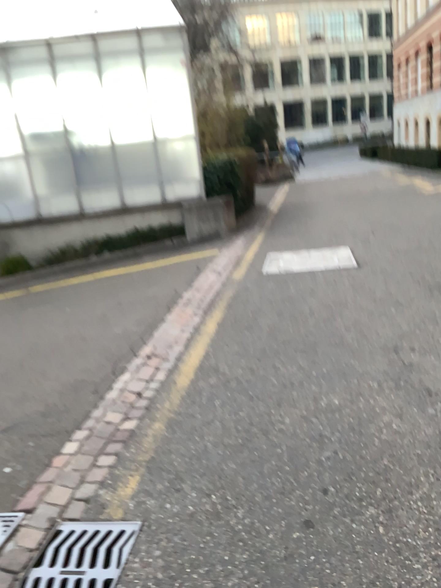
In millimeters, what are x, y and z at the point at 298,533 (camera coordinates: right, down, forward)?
(297, 920, 1845)

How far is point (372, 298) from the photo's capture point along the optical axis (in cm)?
434

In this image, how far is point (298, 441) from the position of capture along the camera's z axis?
2414mm

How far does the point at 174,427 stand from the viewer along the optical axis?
106 inches

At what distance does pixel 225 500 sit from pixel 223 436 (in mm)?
495

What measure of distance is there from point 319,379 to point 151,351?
1.39 m

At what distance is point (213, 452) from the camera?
2412 millimetres

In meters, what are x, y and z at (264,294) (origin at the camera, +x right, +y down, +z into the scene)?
(0.44, 0.06, 4.86)

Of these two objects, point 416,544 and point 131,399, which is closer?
point 416,544

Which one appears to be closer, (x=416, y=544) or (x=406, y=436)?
(x=416, y=544)

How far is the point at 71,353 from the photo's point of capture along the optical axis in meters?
4.00

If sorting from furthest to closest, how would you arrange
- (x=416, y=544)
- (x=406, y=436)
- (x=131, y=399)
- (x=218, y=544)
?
1. (x=131, y=399)
2. (x=406, y=436)
3. (x=218, y=544)
4. (x=416, y=544)

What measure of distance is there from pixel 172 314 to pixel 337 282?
168 centimetres

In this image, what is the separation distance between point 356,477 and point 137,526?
93 cm

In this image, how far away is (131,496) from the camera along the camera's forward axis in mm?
2182

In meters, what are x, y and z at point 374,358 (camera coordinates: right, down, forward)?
(1.00, 0.46, 3.19)

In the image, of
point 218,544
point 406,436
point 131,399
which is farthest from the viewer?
point 131,399

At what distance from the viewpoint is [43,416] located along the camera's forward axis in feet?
9.88

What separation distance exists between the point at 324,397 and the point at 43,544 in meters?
1.59

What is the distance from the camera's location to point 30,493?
223 cm

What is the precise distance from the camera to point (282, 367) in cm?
325

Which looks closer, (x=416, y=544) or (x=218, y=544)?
(x=416, y=544)

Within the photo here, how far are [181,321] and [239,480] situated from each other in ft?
7.64
